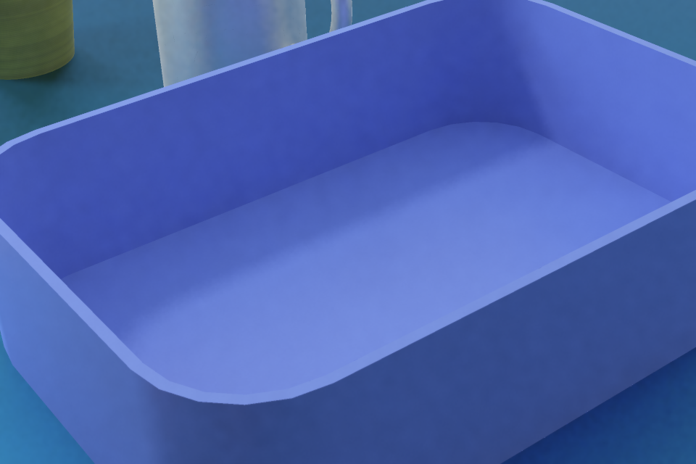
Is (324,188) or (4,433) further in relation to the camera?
(324,188)

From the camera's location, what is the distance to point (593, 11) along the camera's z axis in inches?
27.90

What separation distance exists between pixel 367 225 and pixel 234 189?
0.061 metres

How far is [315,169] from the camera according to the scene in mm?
551

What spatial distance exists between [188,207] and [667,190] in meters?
0.206

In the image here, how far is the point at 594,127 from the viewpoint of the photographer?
54.7 cm

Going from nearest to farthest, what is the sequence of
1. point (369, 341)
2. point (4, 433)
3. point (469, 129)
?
point (4, 433), point (369, 341), point (469, 129)

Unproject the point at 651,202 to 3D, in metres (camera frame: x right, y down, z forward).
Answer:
(0.131, -0.013, 0.524)

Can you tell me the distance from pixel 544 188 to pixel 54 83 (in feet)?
0.913

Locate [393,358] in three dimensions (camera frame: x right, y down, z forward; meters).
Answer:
(0.013, 0.035, 0.340)

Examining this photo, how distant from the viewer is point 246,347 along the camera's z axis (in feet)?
1.473

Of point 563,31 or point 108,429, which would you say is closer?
point 108,429

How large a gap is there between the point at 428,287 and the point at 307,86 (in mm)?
111

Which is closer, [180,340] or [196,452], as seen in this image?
[196,452]

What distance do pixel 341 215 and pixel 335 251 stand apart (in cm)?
2.8

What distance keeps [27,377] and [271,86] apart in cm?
16.1

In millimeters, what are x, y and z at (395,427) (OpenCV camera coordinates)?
(14, 57, 355)

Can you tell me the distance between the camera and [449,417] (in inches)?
14.53

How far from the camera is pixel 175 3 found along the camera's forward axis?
0.590 metres

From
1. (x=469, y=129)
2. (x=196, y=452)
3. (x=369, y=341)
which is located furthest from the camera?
(x=469, y=129)

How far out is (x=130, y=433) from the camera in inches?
14.13

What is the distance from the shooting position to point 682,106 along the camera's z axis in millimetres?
500

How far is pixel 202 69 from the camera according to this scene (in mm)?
603
